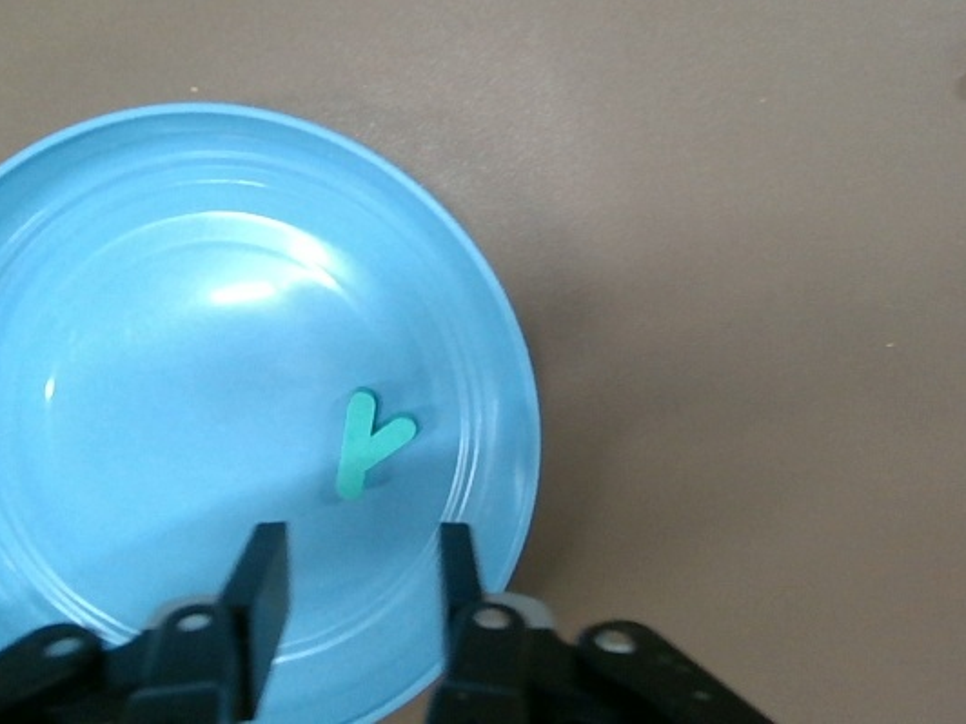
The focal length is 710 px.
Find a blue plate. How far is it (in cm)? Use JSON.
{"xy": [138, 334], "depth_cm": 22.2}
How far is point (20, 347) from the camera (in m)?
0.221
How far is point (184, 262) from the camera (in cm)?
22.0
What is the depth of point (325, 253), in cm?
21.8
